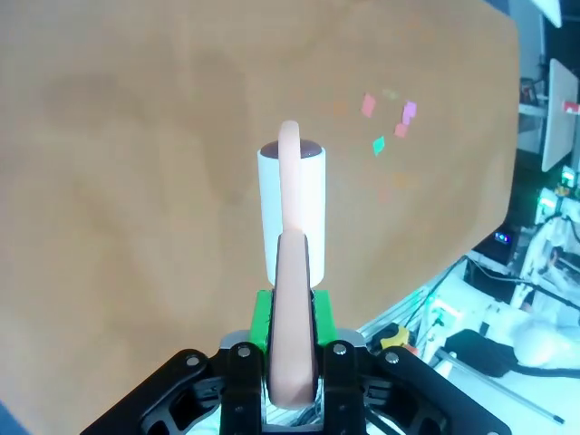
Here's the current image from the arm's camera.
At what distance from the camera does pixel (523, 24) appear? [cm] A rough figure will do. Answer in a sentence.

Relative to the camera, pixel (523, 24) sits at a depth of 233 centimeters.

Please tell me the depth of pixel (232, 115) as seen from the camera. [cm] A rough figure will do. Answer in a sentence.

The camera is separated from pixel (232, 115) by 30 centimeters.

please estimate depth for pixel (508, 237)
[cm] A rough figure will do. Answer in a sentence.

Measured from the camera, pixel (508, 237) is 193 centimeters away.

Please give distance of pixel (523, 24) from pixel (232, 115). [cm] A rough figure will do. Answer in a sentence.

As the crow flies, pixel (523, 24) to pixel (232, 115) is 378 centimeters.

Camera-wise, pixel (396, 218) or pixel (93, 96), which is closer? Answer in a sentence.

Of pixel (396, 218) and pixel (93, 96), nearest the camera position is pixel (93, 96).

